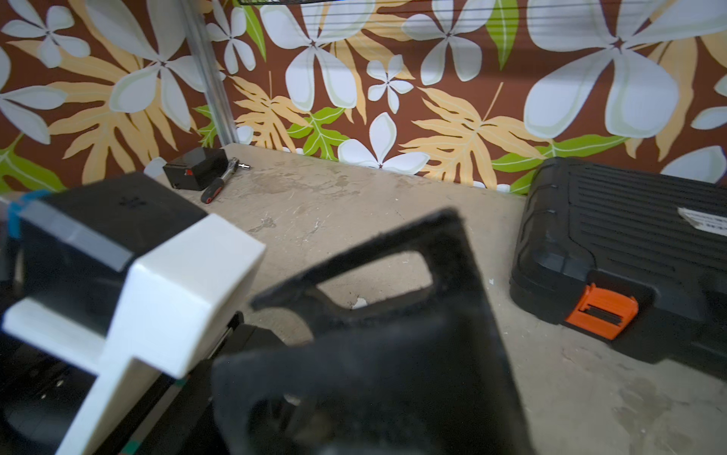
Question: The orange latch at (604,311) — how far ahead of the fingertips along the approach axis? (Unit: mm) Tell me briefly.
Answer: 112 millimetres.

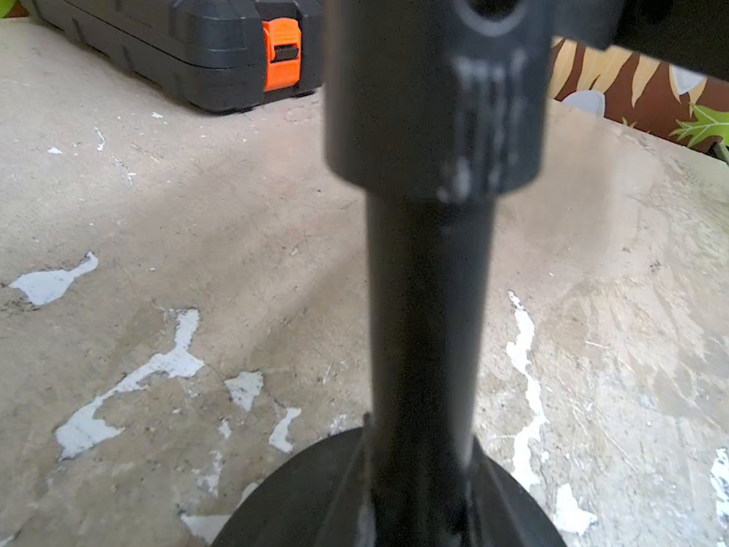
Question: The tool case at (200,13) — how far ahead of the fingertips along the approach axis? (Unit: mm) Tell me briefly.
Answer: 248 millimetres.

